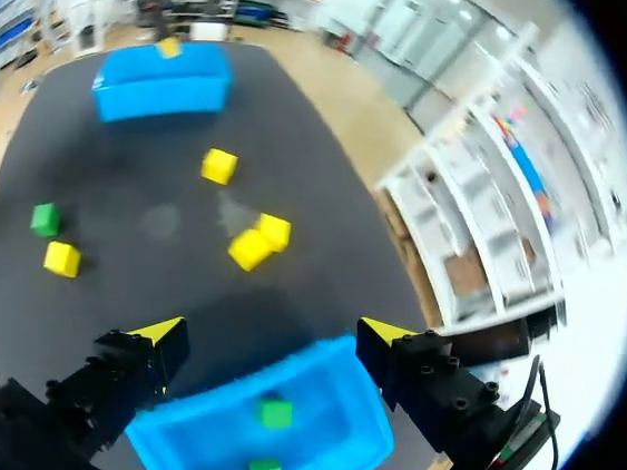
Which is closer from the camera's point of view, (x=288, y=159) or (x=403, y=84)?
(x=288, y=159)

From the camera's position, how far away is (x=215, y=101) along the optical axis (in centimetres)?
32.6

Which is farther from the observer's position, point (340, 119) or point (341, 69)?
point (341, 69)

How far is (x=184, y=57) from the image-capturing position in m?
0.326

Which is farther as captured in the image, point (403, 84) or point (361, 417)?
point (403, 84)

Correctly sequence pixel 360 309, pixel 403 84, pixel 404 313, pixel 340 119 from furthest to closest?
pixel 403 84 → pixel 340 119 → pixel 404 313 → pixel 360 309

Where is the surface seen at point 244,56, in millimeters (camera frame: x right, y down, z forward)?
(-167, -487, 481)

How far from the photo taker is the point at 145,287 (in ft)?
0.657

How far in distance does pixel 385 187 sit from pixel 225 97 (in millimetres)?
1397

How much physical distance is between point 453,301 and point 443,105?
93.91 inches

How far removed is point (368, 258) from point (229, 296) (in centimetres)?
20.8

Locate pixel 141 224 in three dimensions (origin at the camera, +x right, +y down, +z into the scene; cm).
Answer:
(-19.9, -1.4, 22.3)

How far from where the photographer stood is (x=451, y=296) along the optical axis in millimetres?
1355

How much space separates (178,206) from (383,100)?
9.781 ft

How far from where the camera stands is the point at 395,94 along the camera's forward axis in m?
2.700

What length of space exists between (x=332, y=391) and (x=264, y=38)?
3.241m

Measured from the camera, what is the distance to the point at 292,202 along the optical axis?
33.2cm

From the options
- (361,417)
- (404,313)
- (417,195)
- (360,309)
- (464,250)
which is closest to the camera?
(361,417)

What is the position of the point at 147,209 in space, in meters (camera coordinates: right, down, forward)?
(-0.198, -0.032, 0.232)

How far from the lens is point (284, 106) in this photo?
42.8cm

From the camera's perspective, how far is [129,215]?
0.718ft

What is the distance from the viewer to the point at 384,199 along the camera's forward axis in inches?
63.12

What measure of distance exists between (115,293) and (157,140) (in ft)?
0.749
